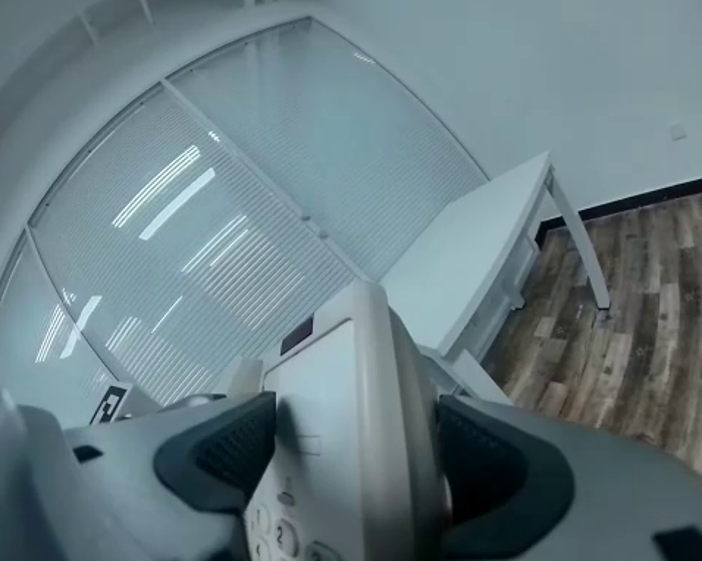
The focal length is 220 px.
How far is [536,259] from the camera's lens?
1.248 meters

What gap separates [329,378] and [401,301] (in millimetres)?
573

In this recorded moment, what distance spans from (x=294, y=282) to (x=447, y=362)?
69.7cm

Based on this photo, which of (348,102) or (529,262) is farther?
(529,262)

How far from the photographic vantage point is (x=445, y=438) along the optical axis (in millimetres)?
69

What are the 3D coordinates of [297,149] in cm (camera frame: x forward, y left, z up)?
(95.6, 25.7, 63.0)

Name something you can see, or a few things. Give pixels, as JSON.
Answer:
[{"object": "keypad", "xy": [297, 560]}]

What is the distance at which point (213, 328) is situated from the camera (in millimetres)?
815

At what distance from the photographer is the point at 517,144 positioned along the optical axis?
0.955 m

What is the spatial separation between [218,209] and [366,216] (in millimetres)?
667

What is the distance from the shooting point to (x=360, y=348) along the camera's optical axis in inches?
2.70

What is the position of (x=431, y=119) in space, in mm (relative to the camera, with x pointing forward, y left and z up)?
(1165, -500, 1007)

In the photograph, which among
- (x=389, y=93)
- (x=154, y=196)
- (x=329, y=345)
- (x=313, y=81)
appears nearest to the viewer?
(x=329, y=345)

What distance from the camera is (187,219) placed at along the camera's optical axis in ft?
2.654

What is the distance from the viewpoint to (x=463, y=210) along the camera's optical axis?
0.826 metres

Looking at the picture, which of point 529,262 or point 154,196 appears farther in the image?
point 529,262

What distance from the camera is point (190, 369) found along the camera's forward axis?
774 millimetres

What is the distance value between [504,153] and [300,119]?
116.4cm
